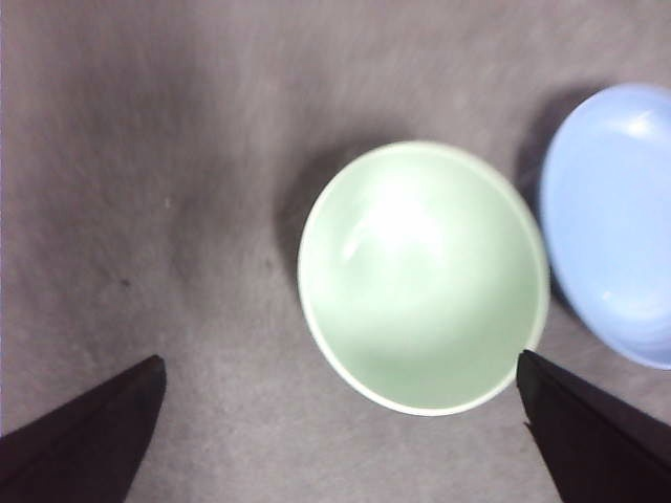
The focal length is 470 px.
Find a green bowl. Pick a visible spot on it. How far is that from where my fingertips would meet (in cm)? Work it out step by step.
Where the fingertips would meet: pixel (347, 366), depth ≈ 12.3 cm
Green bowl: pixel (421, 275), depth ≈ 28.9 cm
Forward = object depth - fingertip depth = 28.9 - 12.3 = 16.6 cm
Right of the fingertips ≈ 4.7 cm
Down from the fingertips ≈ -1.6 cm
Straight-line distance = sqrt(forward^2 + right^2 + down^2) = sqrt(16.6^2 + 4.7^2 + (-1.6)^2) = 17.3 cm
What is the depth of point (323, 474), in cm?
26.0
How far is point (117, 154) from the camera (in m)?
0.252
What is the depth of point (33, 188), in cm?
23.8
